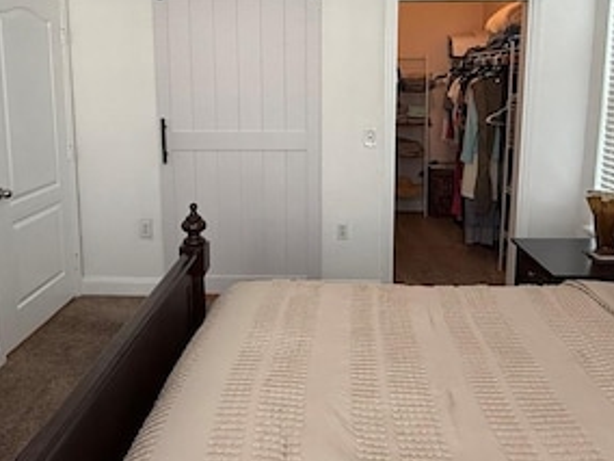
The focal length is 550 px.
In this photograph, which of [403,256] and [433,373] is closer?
[433,373]

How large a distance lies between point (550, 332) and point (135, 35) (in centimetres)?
287

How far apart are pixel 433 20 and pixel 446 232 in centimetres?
220

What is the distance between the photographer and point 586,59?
10.4 feet

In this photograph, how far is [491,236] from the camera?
4.59 m

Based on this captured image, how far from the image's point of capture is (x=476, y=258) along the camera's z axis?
4403mm

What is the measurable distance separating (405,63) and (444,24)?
555mm

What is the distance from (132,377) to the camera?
1.39 metres

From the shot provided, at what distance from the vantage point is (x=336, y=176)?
3493mm

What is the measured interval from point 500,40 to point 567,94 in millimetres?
1138

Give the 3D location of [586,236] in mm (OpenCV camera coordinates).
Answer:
(1562, 13, 3090)

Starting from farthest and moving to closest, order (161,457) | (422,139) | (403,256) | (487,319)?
(422,139)
(403,256)
(487,319)
(161,457)

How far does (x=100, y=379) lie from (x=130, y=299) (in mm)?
2590

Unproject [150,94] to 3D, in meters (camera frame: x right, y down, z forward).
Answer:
(-0.99, -0.88, 3.41)

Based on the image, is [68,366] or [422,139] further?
[422,139]

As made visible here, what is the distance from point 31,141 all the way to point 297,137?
152 cm

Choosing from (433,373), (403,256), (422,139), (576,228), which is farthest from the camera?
(422,139)

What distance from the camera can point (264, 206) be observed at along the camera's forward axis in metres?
3.57

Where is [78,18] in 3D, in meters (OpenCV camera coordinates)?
(-1.41, -1.33, 3.28)

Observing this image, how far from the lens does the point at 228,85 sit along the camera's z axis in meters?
3.37

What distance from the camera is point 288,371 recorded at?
1410 mm

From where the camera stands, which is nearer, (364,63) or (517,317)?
(517,317)

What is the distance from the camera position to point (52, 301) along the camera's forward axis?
133 inches
